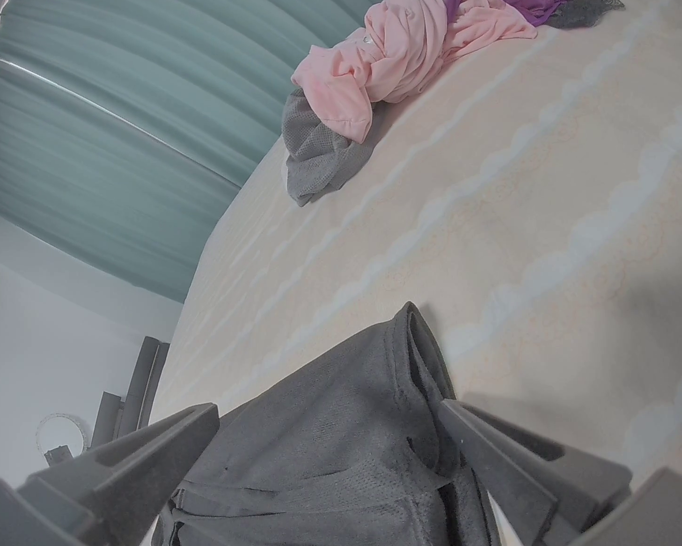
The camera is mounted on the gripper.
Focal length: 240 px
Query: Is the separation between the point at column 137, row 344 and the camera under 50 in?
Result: Nope.
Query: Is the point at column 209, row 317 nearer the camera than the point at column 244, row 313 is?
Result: Nope.
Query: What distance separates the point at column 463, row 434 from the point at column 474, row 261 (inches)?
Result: 3.4
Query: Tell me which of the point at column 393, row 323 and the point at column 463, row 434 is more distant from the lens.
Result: point at column 393, row 323
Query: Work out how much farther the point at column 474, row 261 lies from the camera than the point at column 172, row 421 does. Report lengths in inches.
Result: 2.4
